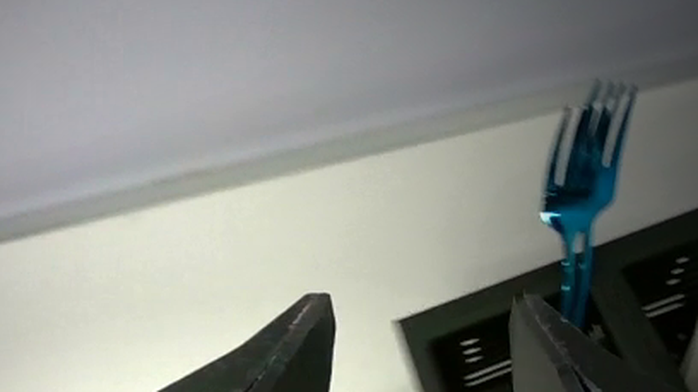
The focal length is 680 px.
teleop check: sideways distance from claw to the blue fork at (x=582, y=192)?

right: 2.7 in

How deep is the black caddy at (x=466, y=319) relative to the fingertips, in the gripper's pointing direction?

3.1 in

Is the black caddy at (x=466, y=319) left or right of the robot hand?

right

